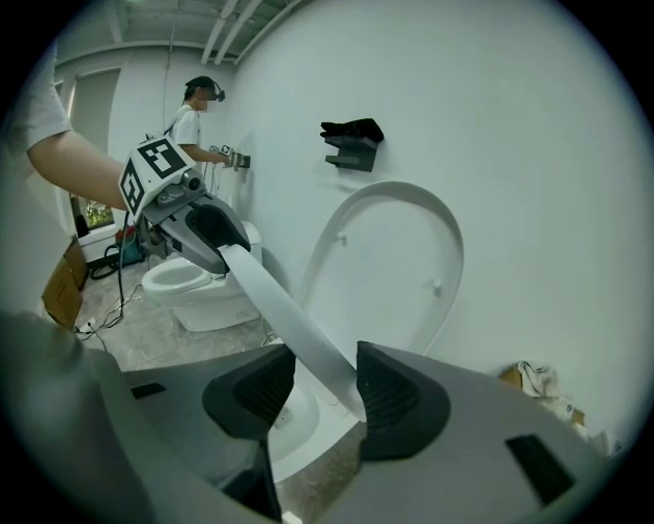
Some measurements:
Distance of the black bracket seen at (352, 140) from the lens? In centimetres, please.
I'd say 41.6 centimetres.
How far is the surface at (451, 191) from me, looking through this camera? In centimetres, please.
34.7 centimetres.
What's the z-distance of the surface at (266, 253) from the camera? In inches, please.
Roughly 46.1 inches from the viewpoint.
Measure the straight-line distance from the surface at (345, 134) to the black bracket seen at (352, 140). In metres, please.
Looks like 0.031 metres.
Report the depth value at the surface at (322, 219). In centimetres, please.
About 70.3 centimetres from the camera.
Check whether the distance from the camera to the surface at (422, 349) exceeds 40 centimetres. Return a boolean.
False
